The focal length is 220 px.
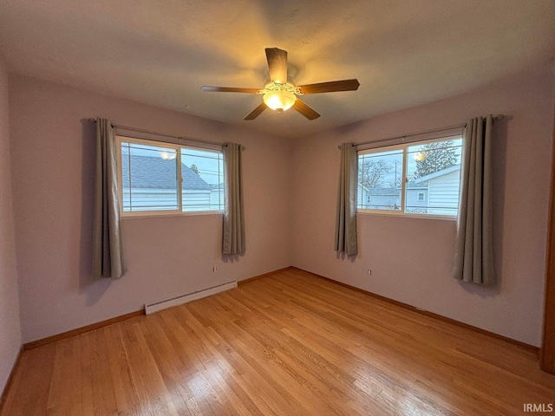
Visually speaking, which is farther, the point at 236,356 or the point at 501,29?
the point at 236,356

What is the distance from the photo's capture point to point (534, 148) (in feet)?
6.67

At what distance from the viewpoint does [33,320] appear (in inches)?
82.4

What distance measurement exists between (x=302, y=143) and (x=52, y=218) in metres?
3.55

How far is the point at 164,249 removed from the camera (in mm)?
2873

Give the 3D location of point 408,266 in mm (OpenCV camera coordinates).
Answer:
(1690, 753, 2865)

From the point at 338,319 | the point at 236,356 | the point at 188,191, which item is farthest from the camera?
the point at 188,191

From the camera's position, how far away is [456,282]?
2492mm

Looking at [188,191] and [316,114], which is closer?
[316,114]

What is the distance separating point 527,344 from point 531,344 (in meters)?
0.02

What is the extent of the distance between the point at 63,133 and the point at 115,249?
125cm

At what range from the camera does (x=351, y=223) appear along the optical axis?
3.35m

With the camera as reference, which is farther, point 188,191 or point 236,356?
point 188,191

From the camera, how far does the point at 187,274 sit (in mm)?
3080

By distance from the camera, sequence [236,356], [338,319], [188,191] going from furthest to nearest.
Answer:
[188,191] → [338,319] → [236,356]

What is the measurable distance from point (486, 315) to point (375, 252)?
1.26m

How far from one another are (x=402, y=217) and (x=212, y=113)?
2879 mm

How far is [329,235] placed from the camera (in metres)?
3.79

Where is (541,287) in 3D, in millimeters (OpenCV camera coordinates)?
(2406, 723, 2029)

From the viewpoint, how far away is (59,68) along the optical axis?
1.91 metres

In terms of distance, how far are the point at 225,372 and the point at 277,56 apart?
238cm

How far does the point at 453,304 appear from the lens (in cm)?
252

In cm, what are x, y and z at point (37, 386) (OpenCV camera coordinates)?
(-179, 133, 166)
